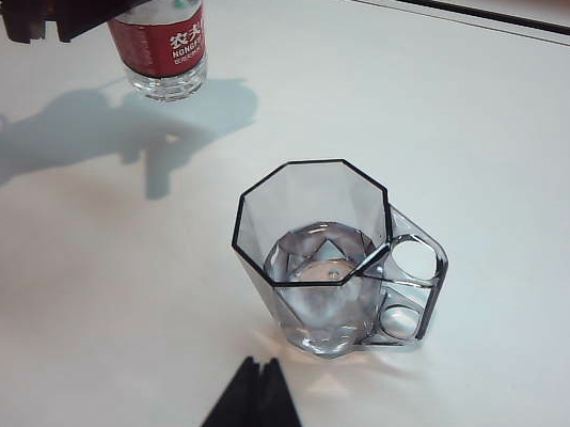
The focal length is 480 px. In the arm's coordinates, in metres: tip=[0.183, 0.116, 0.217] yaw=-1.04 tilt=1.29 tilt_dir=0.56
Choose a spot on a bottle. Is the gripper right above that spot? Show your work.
Bottle: pixel (159, 40)
Where the gripper would land: below the image
Gap right in the image ≈ -0.100 m
Gap up in the image ≈ 0.245 m
Image right, in the arm's axes = (cos(yaw), sin(yaw)) = (cos(-1.04), sin(-1.04)) = (0.506, -0.862)
Image up, in the arm's axes = (-sin(yaw), cos(yaw)) = (0.862, 0.506)
Move = gap right · image right + gap up · image up = -0.100 · (0.506, -0.862) + 0.245 · (0.862, 0.506) = (0.161, 0.210) m
Goal = tip + move = (0.183, 0.116) + (0.161, 0.210) = (0.344, 0.326) m
Length of the move = √(0.161² + 0.210²) = 0.265 m
Lined up (within 0.02 m)? 0.265 ≥ 0.02, so no
